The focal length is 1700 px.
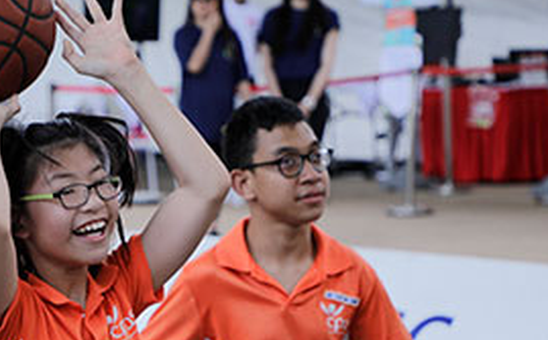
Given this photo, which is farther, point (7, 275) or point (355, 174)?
point (355, 174)

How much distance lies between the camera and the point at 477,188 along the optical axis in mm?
16875

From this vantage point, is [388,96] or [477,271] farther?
[388,96]

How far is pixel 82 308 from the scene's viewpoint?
314 centimetres

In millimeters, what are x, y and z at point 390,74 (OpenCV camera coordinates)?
(993, -820, 14786)

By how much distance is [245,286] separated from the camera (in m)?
4.18

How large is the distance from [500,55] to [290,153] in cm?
1480

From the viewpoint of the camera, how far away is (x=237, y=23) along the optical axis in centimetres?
1444

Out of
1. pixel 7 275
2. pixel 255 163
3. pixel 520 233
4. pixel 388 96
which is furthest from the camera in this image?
pixel 388 96

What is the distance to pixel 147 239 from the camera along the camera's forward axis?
3.35 metres

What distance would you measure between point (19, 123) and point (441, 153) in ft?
45.0

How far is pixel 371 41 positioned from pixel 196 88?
6.30m

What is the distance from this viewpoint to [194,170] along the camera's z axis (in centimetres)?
328

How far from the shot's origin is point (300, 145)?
13.9 feet

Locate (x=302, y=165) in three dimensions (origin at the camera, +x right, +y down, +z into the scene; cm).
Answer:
(7, -1, 422)

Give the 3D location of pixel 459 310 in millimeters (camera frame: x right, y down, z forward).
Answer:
(721, 549, 6677)

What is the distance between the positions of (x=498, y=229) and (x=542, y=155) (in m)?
3.68

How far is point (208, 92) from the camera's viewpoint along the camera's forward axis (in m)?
13.2

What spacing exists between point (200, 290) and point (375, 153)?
14.1 meters

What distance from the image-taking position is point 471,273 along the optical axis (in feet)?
22.1

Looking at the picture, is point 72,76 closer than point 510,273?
No

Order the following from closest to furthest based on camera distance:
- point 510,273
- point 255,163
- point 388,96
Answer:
point 255,163, point 510,273, point 388,96

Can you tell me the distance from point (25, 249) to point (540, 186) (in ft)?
43.2
